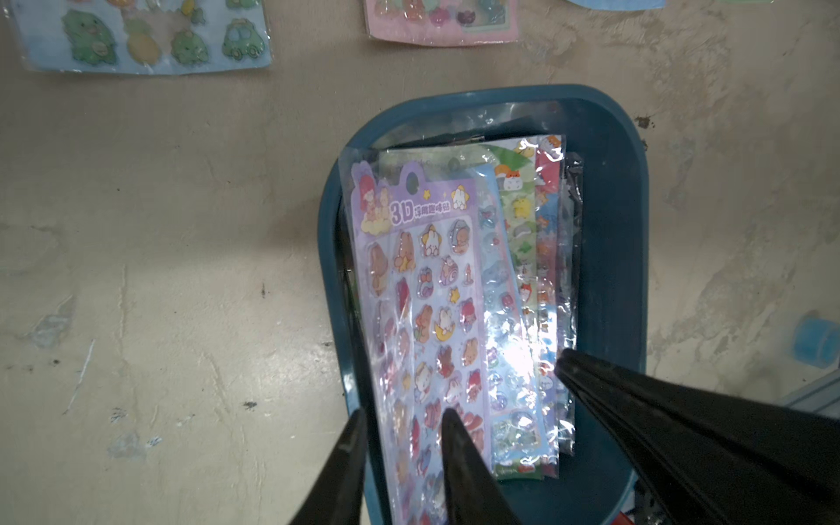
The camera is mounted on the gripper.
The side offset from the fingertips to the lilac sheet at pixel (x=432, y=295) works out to 1.4 centimeters to the right.
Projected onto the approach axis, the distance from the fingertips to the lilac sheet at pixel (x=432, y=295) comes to 6.7 centimeters.
